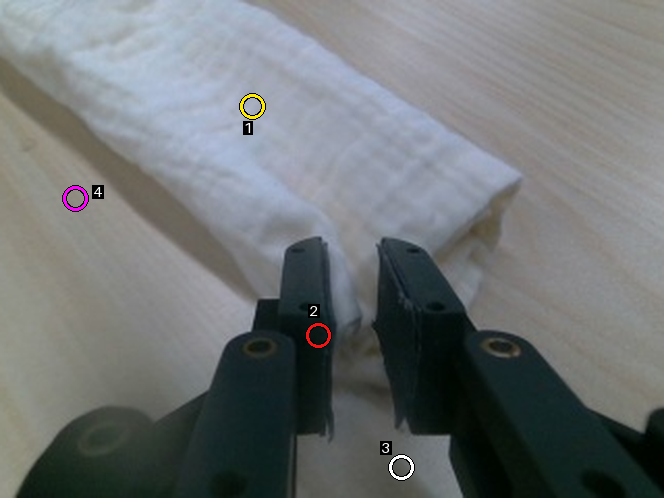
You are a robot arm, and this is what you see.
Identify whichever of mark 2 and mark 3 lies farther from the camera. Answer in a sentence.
I think mark 3.

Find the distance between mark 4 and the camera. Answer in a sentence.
That's 14.2cm.

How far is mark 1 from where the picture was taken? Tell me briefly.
About 14.1cm from the camera.

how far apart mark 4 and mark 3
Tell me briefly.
Around 12.5cm.

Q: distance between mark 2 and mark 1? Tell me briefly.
Around 9.3cm.

